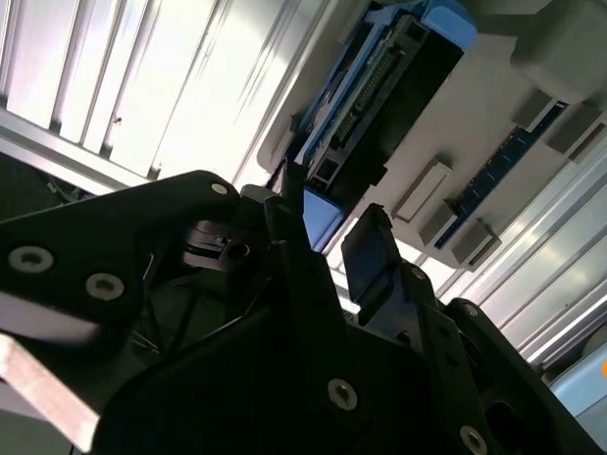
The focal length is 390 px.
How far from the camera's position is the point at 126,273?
72 millimetres

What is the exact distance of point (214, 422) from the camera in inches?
2.38

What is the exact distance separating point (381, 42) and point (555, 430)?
0.133 m

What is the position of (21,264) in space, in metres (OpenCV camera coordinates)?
(-0.047, 0.006, 0.064)

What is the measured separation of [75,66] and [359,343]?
29.6 centimetres

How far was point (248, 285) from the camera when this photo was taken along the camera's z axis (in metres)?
0.109

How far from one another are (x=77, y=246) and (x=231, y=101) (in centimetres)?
23.6

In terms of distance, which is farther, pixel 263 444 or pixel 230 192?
pixel 230 192

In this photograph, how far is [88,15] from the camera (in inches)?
10.25

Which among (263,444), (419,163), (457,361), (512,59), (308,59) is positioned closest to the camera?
(263,444)

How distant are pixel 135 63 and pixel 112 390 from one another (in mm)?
272

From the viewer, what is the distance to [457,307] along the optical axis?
0.121 metres

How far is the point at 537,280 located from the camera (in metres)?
0.362

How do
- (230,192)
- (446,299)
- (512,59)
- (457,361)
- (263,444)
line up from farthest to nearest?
(446,299)
(512,59)
(230,192)
(457,361)
(263,444)

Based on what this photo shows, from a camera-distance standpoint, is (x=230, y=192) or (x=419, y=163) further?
(x=419, y=163)

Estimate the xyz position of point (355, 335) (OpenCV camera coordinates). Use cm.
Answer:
(1.2, 2.5, 8.9)

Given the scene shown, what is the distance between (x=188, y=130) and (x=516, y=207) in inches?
10.66

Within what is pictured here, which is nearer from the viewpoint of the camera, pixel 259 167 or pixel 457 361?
pixel 457 361

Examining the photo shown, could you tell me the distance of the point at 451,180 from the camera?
0.303m

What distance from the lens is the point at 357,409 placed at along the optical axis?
0.212ft

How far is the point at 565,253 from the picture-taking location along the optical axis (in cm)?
34.6

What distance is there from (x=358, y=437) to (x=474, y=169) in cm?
27.9

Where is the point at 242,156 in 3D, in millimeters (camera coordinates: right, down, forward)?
(-48, -57, 309)
